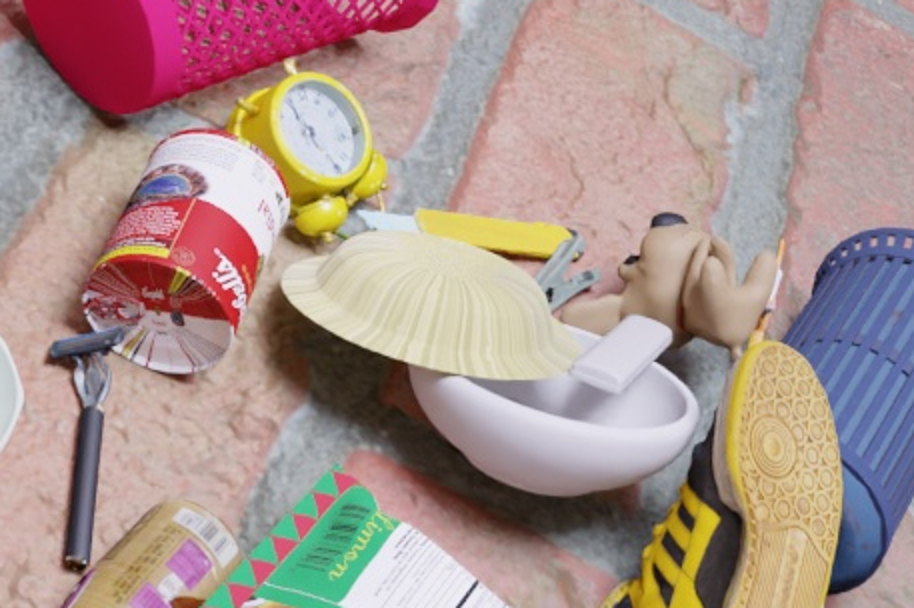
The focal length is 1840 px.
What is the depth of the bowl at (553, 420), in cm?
109.3
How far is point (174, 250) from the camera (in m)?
1.00
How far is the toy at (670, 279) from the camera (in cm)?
120.3
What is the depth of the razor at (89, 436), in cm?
97.9
